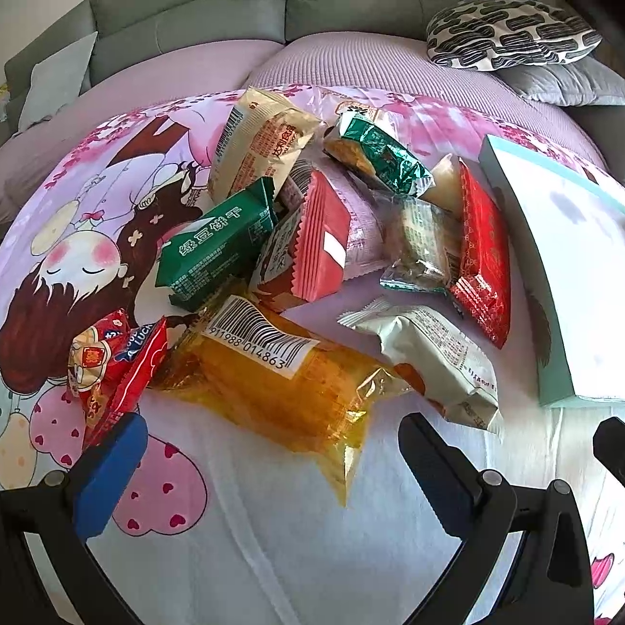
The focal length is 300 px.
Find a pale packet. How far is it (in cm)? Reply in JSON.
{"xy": [441, 361], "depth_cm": 9.8}
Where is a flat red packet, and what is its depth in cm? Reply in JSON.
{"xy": [480, 250], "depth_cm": 12.4}
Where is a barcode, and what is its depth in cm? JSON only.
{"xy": [262, 336], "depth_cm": 11.7}
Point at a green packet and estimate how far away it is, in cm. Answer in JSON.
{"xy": [215, 250], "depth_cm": 14.5}
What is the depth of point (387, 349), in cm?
10.8
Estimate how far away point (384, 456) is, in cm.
12.6
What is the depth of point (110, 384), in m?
0.120
